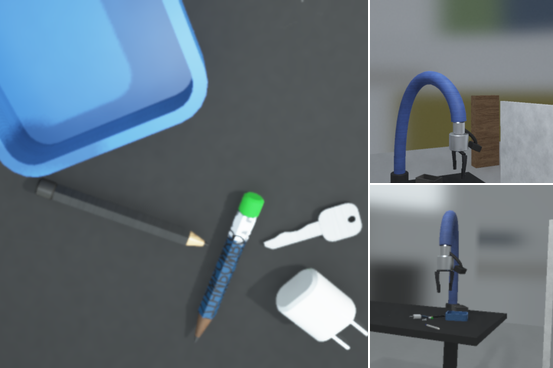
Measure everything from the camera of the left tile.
From the wrist cam's viewpoint, getting the tool on the tray means going up.
From the wrist cam's viewpoint, getting the tool on the charger means going down.
The charger sits 0.234 m from the camera.
The fingertips would draw even with the key after a forward move of 0.118 m.
